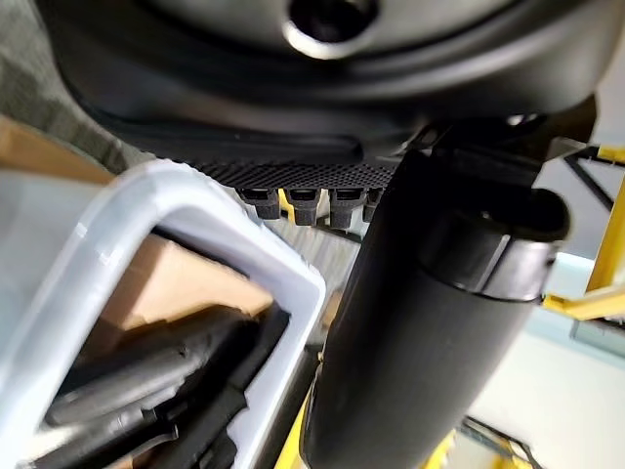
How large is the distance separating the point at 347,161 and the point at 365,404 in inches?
2.26

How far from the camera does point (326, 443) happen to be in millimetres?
83

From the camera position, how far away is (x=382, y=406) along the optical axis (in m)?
0.070

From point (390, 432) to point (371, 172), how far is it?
0.226ft

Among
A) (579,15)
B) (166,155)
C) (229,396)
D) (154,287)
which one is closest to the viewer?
(579,15)

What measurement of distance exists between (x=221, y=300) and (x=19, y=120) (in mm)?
435

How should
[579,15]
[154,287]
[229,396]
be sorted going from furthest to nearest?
[229,396], [154,287], [579,15]

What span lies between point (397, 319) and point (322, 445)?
0.165 feet

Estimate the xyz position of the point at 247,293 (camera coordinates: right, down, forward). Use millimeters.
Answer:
(-108, 65, 408)

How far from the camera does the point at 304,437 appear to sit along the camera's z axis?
9.5cm

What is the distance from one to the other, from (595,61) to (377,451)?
0.093 m

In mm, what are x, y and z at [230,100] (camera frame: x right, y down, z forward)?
(-17, -26, 52)

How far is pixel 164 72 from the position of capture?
0.160 feet

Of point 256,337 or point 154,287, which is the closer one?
point 154,287

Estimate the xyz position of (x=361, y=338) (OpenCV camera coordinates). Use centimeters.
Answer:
(0.8, 2.1, 6.8)

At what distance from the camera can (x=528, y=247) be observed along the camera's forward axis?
0.050 m

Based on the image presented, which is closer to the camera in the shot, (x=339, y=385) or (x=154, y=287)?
(x=339, y=385)

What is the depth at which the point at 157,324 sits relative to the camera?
1.021ft

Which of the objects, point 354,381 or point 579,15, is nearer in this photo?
point 579,15

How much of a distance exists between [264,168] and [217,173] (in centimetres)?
1.6

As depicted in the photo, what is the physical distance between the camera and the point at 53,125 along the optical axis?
0.486 m

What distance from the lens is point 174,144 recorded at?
6.2cm

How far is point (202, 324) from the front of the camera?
342mm
